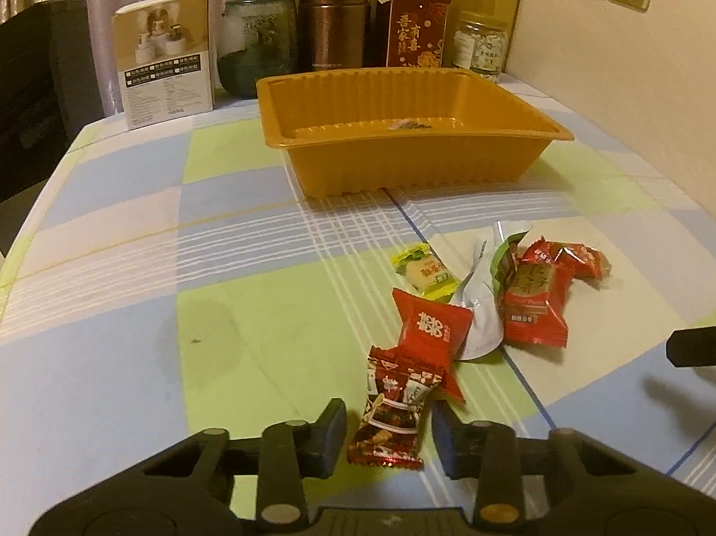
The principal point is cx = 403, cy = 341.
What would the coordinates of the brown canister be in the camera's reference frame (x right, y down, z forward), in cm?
(-8.6, -42.1, 42.7)

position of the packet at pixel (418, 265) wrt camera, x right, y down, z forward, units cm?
(1.8, -3.2, 23.6)

